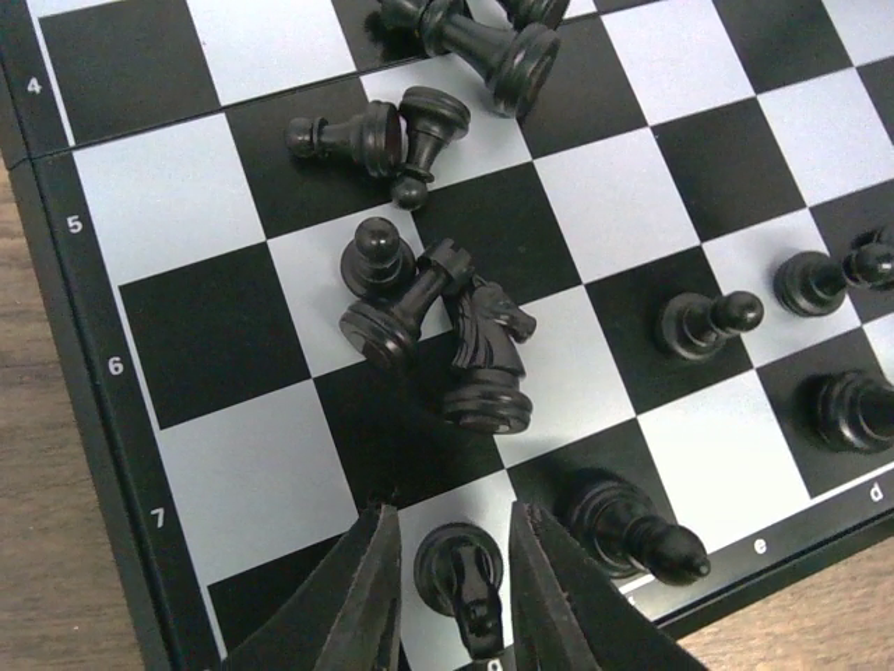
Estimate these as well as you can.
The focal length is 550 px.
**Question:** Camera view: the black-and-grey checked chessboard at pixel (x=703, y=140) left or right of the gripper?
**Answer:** right

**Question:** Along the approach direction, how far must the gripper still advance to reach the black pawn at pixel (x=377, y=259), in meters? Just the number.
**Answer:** 0.025

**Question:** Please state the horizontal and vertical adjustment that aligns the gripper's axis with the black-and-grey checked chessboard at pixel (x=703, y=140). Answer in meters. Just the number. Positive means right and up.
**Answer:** (0.061, 0.060)

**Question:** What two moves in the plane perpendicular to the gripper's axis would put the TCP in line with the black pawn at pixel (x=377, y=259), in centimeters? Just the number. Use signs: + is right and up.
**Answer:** (-1.4, 4.3)

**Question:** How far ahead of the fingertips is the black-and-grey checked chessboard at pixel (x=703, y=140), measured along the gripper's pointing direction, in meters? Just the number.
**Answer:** 0.071

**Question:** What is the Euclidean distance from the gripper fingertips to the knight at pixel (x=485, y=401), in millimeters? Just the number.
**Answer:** 25

